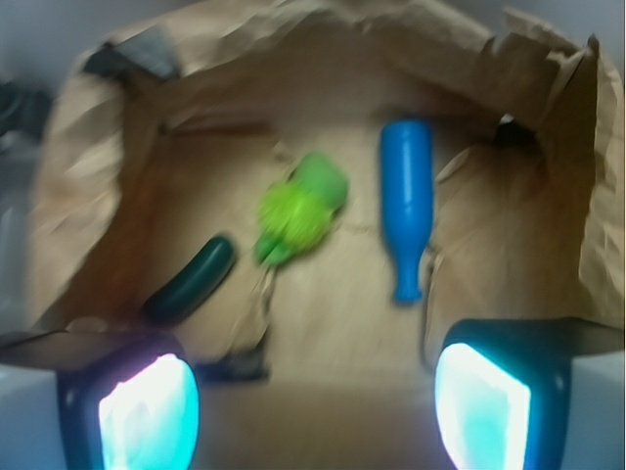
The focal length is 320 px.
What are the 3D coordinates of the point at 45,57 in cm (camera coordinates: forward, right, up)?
(23.0, -19.8, 14.3)

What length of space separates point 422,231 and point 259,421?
0.519 feet

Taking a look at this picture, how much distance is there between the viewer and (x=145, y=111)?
7.37 inches

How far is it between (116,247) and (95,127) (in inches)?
3.73

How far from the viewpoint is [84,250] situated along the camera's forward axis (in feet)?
0.380

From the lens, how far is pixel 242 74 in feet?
0.644

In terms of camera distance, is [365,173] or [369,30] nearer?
[369,30]

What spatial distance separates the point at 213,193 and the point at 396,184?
4.90 inches

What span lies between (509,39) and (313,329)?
185 mm

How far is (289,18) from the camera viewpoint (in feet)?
0.469

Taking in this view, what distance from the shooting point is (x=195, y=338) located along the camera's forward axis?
0.694ft

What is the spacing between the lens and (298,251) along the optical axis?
202 mm

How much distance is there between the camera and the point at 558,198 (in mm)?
182

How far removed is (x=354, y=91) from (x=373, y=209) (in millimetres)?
79

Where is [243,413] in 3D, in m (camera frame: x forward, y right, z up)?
(0.206, -0.035, -0.113)

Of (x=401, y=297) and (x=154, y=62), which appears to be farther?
(x=401, y=297)

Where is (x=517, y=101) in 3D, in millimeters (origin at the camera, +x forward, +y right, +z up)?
(153, 110, 69)

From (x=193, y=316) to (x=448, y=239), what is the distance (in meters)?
0.178

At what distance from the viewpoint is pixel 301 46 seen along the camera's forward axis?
16.5cm

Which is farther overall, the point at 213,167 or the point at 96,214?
the point at 213,167

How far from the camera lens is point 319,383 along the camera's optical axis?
0.679 ft
